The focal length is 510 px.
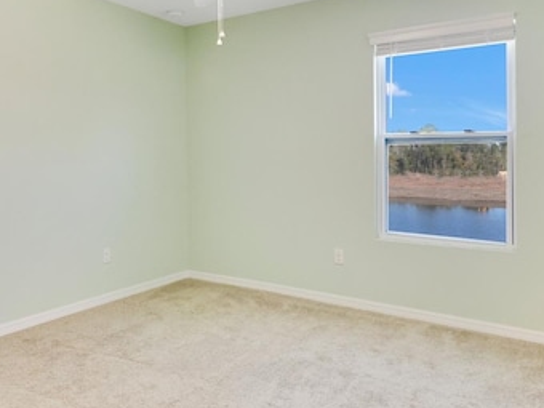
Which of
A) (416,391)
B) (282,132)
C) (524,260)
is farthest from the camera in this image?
(282,132)

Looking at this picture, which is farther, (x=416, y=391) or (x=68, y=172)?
(x=68, y=172)

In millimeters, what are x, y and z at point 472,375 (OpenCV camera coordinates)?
(1069, 920, 3021)

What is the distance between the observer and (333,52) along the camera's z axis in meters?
4.09

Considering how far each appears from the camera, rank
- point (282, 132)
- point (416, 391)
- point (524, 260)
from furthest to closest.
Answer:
point (282, 132)
point (524, 260)
point (416, 391)

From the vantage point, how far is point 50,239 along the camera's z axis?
3.61 m

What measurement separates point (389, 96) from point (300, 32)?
923 mm

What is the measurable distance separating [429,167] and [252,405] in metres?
2.23

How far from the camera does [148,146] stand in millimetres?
4483

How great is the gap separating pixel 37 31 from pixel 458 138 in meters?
3.09

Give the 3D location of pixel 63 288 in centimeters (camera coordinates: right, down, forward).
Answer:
(-159, 64, 374)

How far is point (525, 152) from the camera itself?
3.49 metres

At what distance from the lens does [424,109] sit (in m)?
3.88

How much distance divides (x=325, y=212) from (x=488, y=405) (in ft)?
6.34

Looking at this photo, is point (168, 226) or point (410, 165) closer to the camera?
point (410, 165)

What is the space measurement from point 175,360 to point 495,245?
7.39 ft

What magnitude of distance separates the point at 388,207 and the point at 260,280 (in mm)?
1331

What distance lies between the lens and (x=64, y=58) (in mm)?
3607

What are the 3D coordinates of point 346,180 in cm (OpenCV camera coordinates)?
(57, -20, 416)

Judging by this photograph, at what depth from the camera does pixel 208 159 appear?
483 centimetres

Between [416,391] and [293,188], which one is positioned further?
[293,188]

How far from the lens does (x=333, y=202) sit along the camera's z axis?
13.9 feet

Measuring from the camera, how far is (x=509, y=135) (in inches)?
141
